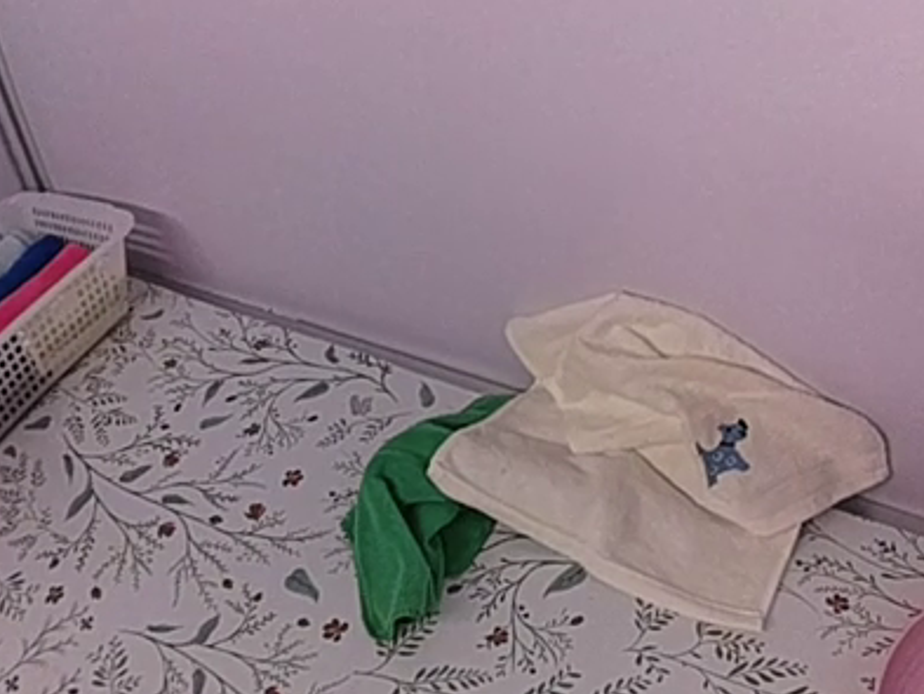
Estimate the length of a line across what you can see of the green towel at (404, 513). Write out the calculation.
Real size ≈ 9.8 cm
Opposite edges: (350, 507), (493, 525)
Apparent size = sqrt((493 - 350)^2 + (525 - 507)^2) = 144 px
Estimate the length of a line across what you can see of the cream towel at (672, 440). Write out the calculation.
Real size ≈ 18.3 cm
Opposite edges: (599, 577), (730, 335)
Apparent size = sqrt((730 - 599)^2 + (577 - 335)^2) = 275 px
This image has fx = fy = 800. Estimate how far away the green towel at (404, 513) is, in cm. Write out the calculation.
Distance = focal length * real size / apparent size = 800 * 9.8 / 144 = 54.4 cm
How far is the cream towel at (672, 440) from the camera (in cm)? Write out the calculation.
Distance = focal length * real size / apparent size = 800 * 18.3 / 275 = 53.2 cm
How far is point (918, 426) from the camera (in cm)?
50.0
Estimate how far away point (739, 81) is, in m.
0.407
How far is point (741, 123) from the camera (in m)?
0.425
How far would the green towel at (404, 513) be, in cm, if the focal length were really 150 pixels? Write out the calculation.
Distance = focal length * real size / apparent size = 150 * 9.8 / 144 = 10.2 cm
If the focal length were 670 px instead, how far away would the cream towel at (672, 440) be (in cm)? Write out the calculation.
Distance = focal length * real size / apparent size = 670 * 18.3 / 275 = 44.6 cm
